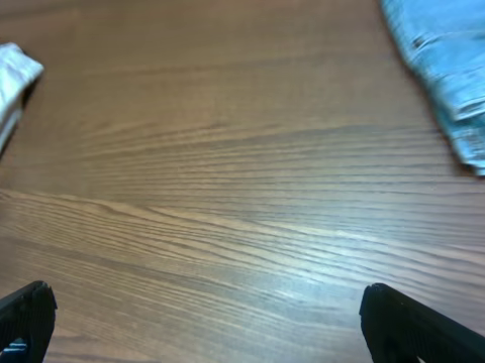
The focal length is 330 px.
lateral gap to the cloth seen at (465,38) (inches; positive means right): 10
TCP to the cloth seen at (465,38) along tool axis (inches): 11
